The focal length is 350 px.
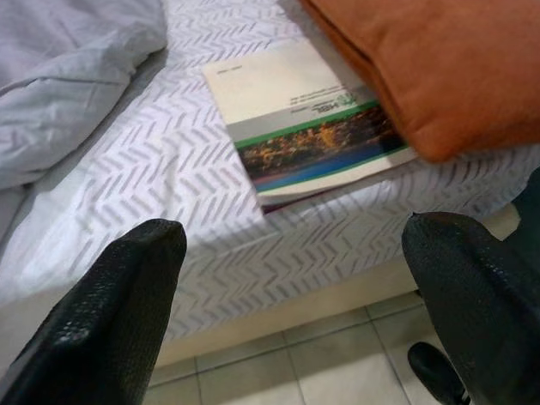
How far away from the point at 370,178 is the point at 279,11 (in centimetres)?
39.4

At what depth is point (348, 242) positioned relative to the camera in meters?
0.42

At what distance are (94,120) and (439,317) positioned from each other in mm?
443

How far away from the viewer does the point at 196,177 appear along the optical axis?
15.29 inches

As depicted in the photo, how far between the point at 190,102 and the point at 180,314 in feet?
0.91

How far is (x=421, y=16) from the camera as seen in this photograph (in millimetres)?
341

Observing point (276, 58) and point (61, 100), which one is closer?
point (61, 100)

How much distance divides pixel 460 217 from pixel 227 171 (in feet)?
1.06

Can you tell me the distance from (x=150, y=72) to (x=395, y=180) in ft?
1.25

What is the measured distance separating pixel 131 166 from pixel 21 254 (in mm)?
140

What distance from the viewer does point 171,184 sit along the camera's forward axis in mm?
384

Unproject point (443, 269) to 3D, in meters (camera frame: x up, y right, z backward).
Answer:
(-0.016, 0.040, -0.079)

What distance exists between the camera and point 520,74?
0.30m

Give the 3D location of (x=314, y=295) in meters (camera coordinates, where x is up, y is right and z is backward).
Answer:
(-0.136, 0.065, -0.507)

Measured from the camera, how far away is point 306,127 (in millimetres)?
419

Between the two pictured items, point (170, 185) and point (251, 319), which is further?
point (251, 319)

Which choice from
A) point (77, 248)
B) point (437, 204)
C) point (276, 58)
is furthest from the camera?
point (276, 58)

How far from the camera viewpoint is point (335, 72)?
0.48 meters

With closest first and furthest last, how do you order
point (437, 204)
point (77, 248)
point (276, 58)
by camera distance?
point (77, 248) < point (437, 204) < point (276, 58)

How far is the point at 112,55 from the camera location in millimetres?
436

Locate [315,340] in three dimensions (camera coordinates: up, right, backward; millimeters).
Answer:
(-285, 94, -716)

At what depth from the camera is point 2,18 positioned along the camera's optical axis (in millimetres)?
618

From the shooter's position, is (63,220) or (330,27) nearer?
(63,220)
